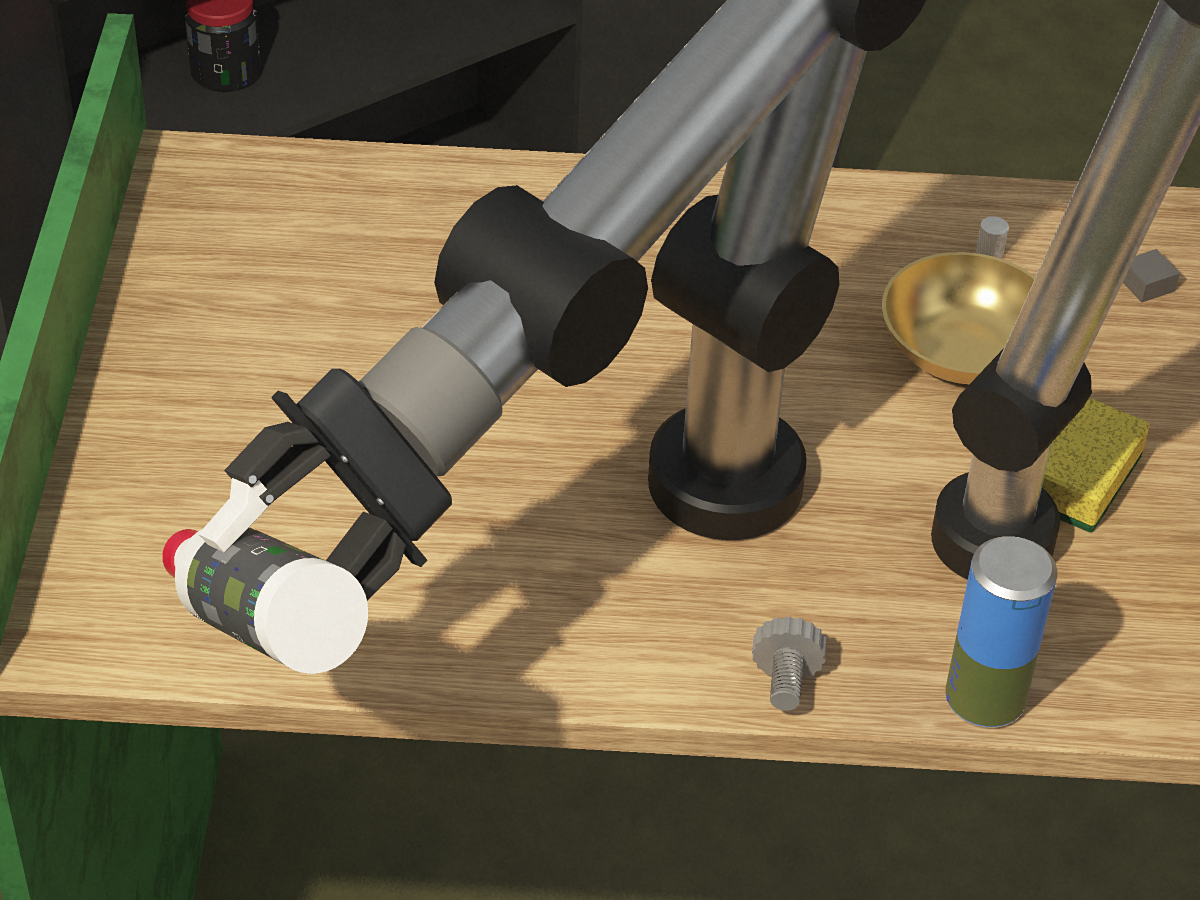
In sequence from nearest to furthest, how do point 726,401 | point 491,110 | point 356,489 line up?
point 356,489
point 726,401
point 491,110

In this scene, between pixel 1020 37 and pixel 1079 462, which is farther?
pixel 1020 37

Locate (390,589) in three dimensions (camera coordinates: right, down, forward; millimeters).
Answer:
(-141, 94, 1708)

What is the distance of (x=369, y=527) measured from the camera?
141.3 centimetres

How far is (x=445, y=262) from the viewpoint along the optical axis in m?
1.44

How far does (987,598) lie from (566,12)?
1.66 meters

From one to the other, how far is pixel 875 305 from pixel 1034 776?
0.89 meters

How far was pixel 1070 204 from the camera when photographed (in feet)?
4.96

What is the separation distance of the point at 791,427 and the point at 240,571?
55.9 cm

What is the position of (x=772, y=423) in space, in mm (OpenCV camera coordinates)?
(117, -18, 1714)

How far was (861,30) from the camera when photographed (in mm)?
1491

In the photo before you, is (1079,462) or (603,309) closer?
(603,309)

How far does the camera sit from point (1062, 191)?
202.4 centimetres

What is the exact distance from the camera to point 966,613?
1585 mm

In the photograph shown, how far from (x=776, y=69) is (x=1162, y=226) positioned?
62.9 centimetres

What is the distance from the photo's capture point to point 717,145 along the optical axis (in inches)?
57.56

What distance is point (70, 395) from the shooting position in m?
1.83
